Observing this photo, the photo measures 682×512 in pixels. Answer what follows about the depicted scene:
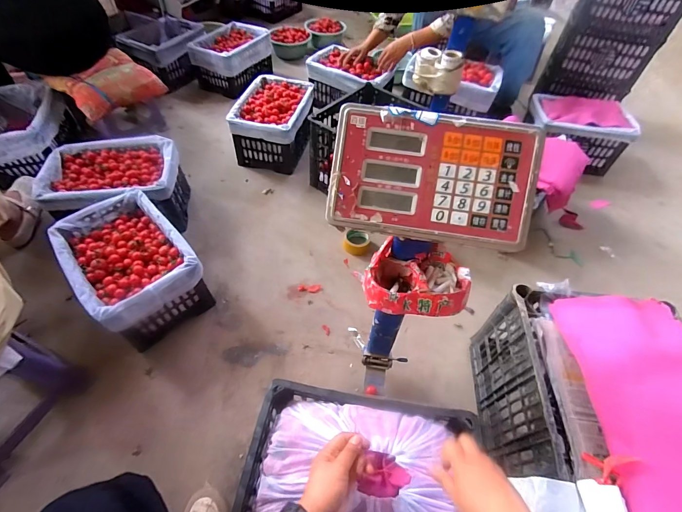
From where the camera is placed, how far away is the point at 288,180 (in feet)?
4.105

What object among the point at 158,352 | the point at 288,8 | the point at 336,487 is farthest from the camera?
the point at 288,8

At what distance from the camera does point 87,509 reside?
342 mm

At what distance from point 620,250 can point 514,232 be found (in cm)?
100.2

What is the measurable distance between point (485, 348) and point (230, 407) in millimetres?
641

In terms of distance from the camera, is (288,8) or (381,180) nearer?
(381,180)

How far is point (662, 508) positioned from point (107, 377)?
3.547 feet

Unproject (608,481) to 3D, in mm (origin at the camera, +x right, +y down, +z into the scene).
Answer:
(385, 324, 485)

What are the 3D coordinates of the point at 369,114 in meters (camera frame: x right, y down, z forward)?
(0.034, -0.168, 0.399)

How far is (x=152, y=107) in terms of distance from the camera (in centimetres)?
128.7

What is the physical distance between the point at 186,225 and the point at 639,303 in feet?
3.953

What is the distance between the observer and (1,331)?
1.929ft

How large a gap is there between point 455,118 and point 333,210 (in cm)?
17.7

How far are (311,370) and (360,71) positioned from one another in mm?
1228

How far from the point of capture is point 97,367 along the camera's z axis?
82.4 centimetres

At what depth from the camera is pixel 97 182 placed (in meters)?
0.986

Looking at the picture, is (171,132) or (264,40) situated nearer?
(171,132)

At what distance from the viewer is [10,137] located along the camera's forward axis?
1025 millimetres

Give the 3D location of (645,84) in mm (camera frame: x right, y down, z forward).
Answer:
(1628, -918, 1801)

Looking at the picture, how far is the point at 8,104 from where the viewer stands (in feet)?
3.735

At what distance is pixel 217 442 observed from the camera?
0.766 metres

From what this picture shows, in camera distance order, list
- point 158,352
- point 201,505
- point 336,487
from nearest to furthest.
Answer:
point 336,487 < point 201,505 < point 158,352

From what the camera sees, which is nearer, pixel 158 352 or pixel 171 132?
pixel 158 352
